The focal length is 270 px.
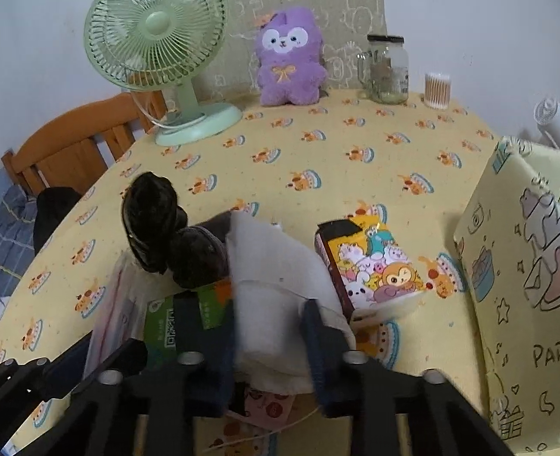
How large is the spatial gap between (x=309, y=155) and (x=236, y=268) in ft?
0.74

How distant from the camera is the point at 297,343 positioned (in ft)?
0.35

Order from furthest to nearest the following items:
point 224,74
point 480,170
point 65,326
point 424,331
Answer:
1. point 224,74
2. point 480,170
3. point 65,326
4. point 424,331

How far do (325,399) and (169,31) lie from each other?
1.331ft

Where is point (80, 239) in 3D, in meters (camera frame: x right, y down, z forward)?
(-0.246, 0.011, 0.260)

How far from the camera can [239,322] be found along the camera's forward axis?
0.331 feet

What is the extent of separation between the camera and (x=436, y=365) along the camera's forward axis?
120mm

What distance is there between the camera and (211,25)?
0.976 ft

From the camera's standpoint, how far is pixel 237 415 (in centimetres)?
11.2

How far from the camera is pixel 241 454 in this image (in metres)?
0.10

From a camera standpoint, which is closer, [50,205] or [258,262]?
[258,262]

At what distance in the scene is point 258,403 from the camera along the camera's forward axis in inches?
4.57

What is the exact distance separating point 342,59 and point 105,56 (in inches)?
18.58

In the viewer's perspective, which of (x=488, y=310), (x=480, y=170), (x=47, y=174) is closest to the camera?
(x=488, y=310)

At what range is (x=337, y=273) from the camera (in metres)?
0.15

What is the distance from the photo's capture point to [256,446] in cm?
10.3

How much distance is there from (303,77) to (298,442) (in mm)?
517

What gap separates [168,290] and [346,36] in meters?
0.59

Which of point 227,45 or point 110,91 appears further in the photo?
point 110,91

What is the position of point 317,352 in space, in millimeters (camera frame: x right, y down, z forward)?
(13, 41, 81)

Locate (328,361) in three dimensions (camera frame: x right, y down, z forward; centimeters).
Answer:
(1.6, 4.2, 7.6)

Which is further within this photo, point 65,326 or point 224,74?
point 224,74

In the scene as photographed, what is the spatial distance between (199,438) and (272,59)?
546 millimetres
